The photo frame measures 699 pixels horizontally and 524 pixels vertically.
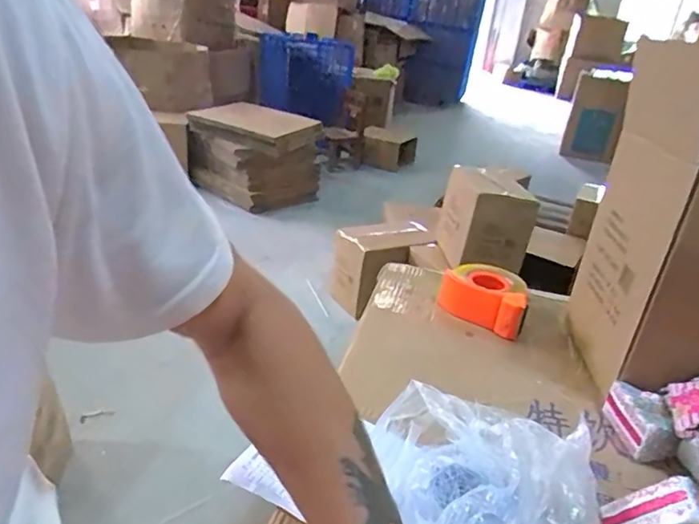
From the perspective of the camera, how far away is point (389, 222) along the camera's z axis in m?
2.40

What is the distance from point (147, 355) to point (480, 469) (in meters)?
1.34

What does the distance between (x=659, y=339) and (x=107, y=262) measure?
67.8 cm

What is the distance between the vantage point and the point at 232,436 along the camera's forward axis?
148.7 cm

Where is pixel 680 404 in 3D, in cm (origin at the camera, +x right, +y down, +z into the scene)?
(36.0, 15.5, 57.0)

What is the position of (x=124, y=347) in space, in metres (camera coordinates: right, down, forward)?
(-0.675, 0.261, 1.638)

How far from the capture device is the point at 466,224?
2000 mm

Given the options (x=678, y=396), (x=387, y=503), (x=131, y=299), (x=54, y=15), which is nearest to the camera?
(x=54, y=15)

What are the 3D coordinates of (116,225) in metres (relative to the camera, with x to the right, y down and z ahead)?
(-0.118, -0.018, 0.280)

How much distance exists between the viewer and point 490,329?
0.81 metres

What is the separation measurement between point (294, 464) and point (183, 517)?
4.103 feet

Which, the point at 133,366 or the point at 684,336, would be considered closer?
the point at 684,336

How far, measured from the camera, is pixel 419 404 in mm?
580

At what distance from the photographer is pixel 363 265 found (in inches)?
81.52

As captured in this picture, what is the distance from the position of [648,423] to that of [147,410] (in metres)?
1.36

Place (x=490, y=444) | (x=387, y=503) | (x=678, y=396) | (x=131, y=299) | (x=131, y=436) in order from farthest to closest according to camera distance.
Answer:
(x=131, y=436) > (x=678, y=396) > (x=490, y=444) > (x=387, y=503) > (x=131, y=299)

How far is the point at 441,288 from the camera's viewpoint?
34.35 inches

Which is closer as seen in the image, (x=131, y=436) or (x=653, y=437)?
(x=653, y=437)

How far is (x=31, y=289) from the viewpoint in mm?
237

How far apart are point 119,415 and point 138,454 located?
0.431ft

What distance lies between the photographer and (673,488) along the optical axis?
1.590 feet

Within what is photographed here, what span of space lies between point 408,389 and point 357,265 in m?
1.48

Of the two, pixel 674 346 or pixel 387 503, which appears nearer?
pixel 387 503
